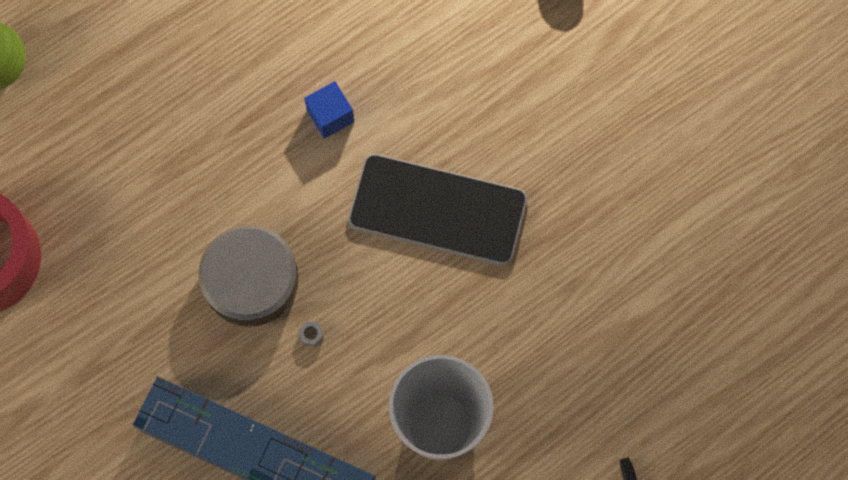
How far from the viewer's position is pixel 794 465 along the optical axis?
4.396 ft

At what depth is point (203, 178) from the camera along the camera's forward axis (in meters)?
1.411

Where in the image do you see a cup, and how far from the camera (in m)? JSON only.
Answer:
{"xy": [441, 407], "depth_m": 1.349}

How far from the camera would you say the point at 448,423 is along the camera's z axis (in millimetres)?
1346

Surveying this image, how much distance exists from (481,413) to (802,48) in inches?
18.43

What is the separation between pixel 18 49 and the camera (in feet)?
4.594

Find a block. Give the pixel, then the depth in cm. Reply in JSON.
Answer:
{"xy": [329, 109], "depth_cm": 139.4}

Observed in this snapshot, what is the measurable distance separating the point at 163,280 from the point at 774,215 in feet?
1.800

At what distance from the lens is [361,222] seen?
1.391 metres

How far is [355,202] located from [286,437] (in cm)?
22.4

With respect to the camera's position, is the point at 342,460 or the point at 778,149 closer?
the point at 342,460

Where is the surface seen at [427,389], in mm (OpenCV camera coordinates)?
(3, 127, 1329)

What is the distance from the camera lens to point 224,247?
4.450 feet

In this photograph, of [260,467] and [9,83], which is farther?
[9,83]

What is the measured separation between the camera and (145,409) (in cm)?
131.6

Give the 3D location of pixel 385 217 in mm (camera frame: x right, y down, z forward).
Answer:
(-34, -20, 1392)

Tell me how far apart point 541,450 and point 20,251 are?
0.479 metres

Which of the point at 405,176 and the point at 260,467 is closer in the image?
the point at 260,467

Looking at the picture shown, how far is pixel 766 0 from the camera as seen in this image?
4.787 feet
